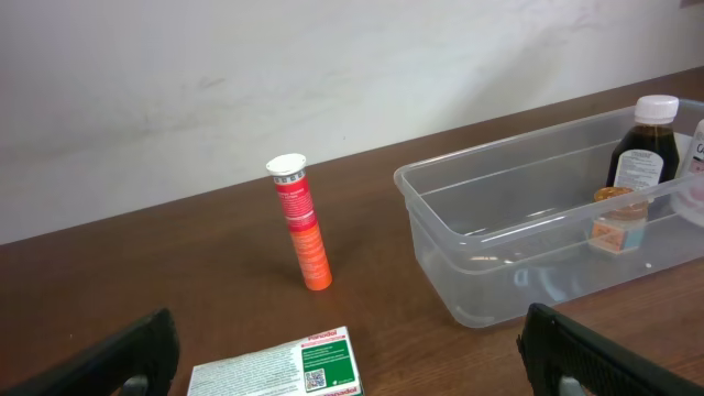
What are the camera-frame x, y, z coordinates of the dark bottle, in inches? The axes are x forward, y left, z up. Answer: [13.7, -11.3, 1.6]
